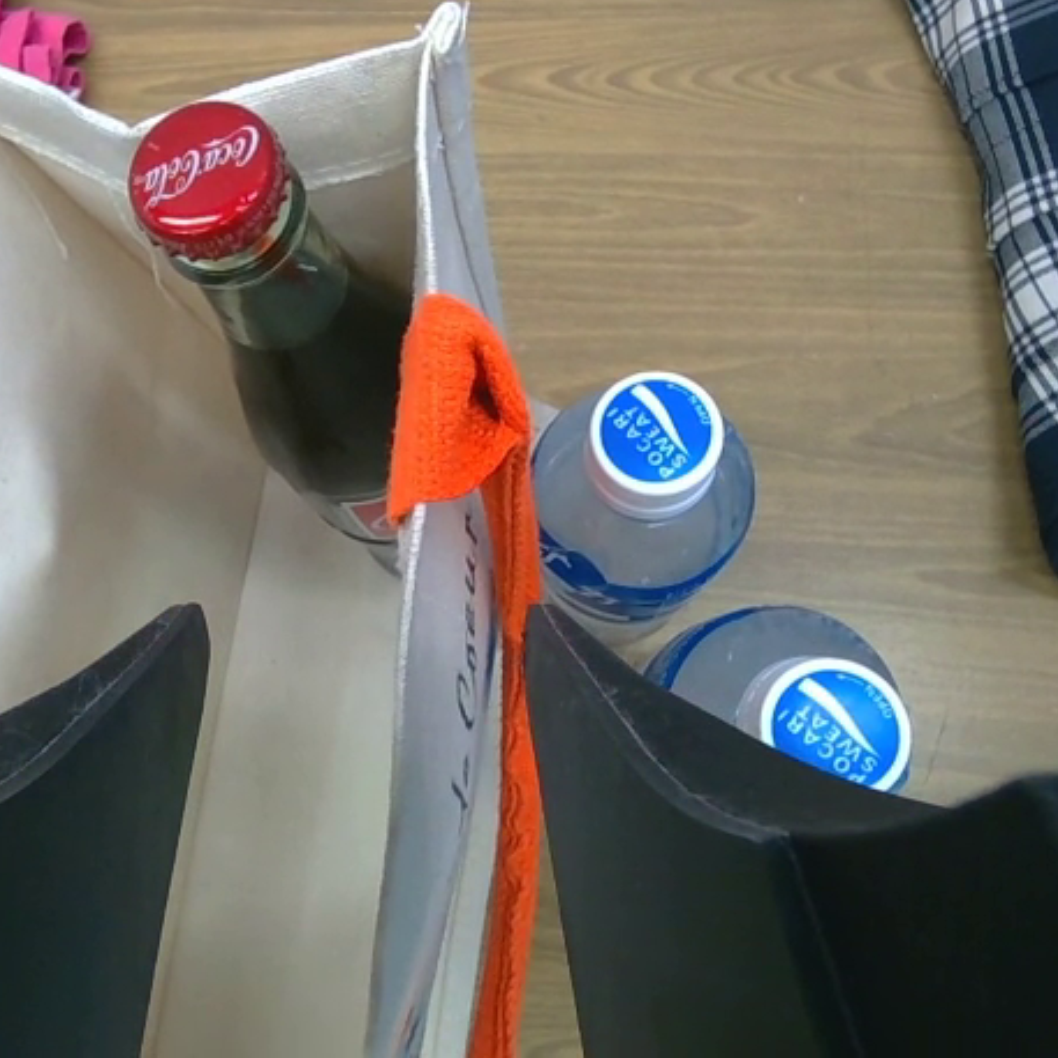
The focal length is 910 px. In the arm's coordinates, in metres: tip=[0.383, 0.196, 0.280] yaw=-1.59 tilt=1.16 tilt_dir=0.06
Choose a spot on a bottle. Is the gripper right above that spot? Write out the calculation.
Bottle: pixel (785, 674)
Going straight down, the gripper lands at: (503, 713)
Offset right in the image ≈ 0.076 m
Offset up in the image ≈ -0.006 m (measured in the arm's xy plane; from this camera angle, the point appears above the landing spot)
Image right, in the arm's axes = (cos(yaw), sin(yaw)) = (cos(-1.59), sin(-1.59)) = (-0.019, -1.000)
Image up, in the arm's axes = (-sin(yaw), cos(yaw)) = (1.000, -0.019)
Move = offset right × image right + offset up × image up = 0.076 × (-0.019, -1.000) + (-0.006) × (1.000, -0.019) = (-0.007, -0.076) m
Goal = tip + move = (0.383, 0.196) + (-0.007, -0.076) = (0.376, 0.120) m
Length of the move = √((-0.007)² + (-0.076)²) = 0.076 m
Lined up (within 0.02 m)? 0.076 ≥ 0.02, so no
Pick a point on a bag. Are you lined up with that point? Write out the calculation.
Bag: pixel (3, 466)
Going straight down, the gripper lands at: (503, 713)
Offset right in the image ≈ -0.112 m
Offset up in the image ≈ 0.056 m
Image right, in the arm's axes = (cos(yaw), sin(yaw)) = (cos(-1.59), sin(-1.59)) = (-0.019, -1.000)
Image up, in the arm's axes = (-sin(yaw), cos(yaw)) = (1.000, -0.019)
Move = offset right × image right + offset up × image up = -0.112 × (-0.019, -1.000) + 0.056 × (1.000, -0.019) = (0.058, 0.111) m
Goal = tip + move = (0.383, 0.196) + (0.058, 0.111) = (0.441, 0.307) m
Length of the move = √(0.058² + 0.111²) = 0.125 m
Lined up (within 0.02 m)? 0.125 ≥ 0.02, so no
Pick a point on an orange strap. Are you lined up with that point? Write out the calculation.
Orange strap: pixel (461, 415)
Going straight down, the gripper lands at: (503, 713)
Offset right in the image ≈ 0.017 m (measured in the arm's xy plane; from this camera angle, the point appears left of the landing spot)
Offset up in the image ≈ 0.037 m
Image right, in the arm's axes = (cos(yaw), sin(yaw)) = (cos(-1.59), sin(-1.59)) = (-0.019, -1.000)
Image up, in the arm's axes = (-sin(yaw), cos(yaw)) = (1.000, -0.019)
Move = offset right × image right + offset up × image up = 0.017 × (-0.019, -1.000) + 0.037 × (1.000, -0.019) = (0.037, -0.018) m
Goal = tip + move = (0.383, 0.196) + (0.037, -0.018) = (0.420, 0.178) m
Length of the move = √(0.037² + (-0.018)²) = 0.041 m
Lined up (within 0.02 m)? 0.041 ≥ 0.02, so no
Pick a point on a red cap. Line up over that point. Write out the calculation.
Red cap: pixel (209, 172)
Going straight down, the gripper lands at: (503, 713)
Offset right in the image ≈ -0.019 m
Offset up in the image ≈ 0.073 m
Image right, in the arm's axes = (cos(yaw), sin(yaw)) = (cos(-1.59), sin(-1.59)) = (-0.019, -1.000)
Image up, in the arm's axes = (-sin(yaw), cos(yaw)) = (1.000, -0.019)
Move = offset right × image right + offset up × image up = -0.019 × (-0.019, -1.000) + 0.073 × (1.000, -0.019) = (0.073, 0.018) m
Goal = tip + move = (0.383, 0.196) + (0.073, 0.018) = (0.456, 0.214) m
Length of the move = √(0.073² + 0.018²) = 0.075 m
Already lined up (within 0.02 m)? 0.075 ≥ 0.02, so no
